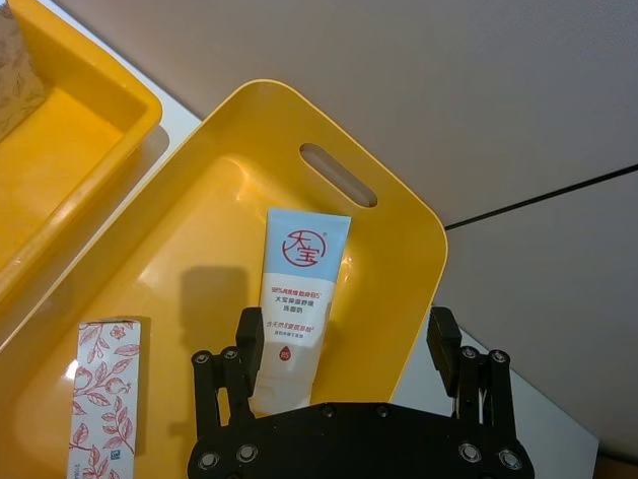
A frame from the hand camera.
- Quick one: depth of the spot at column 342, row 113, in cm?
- Close to 28.1 cm.
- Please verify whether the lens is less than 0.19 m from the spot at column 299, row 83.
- No
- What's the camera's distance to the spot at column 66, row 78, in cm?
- Close to 30.0 cm.
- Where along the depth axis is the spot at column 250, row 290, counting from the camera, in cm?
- Depth: 36.4 cm.
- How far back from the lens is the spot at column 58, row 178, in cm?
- About 30.6 cm.
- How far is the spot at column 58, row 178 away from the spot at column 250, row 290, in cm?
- I get 17.7 cm.
